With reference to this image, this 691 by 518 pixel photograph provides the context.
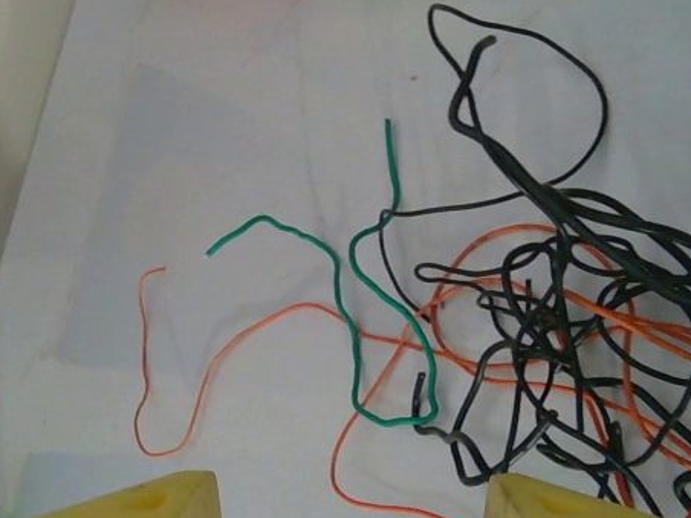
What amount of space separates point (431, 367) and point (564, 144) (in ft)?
0.306

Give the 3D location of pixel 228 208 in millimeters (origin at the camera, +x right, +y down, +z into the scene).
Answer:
(-68, -29, 350)

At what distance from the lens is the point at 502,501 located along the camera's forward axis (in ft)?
0.272

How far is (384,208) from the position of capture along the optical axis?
0.265 meters

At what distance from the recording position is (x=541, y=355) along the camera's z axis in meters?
0.190

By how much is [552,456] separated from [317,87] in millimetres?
217

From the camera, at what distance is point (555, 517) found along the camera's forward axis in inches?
2.90

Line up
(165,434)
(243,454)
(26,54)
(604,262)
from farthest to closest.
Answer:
(26,54) > (165,434) > (243,454) > (604,262)

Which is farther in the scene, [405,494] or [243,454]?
[243,454]

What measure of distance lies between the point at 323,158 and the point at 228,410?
13.7 centimetres

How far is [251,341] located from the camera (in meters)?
0.307

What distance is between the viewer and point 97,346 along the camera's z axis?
16.77 inches

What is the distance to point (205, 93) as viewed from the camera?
0.401 meters

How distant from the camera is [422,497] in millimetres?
216

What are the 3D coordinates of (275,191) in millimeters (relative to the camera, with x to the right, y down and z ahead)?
(-37, -36, 322)

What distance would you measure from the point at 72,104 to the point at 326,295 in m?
0.433

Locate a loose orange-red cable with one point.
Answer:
[210, 362]

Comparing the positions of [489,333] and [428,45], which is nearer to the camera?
[489,333]
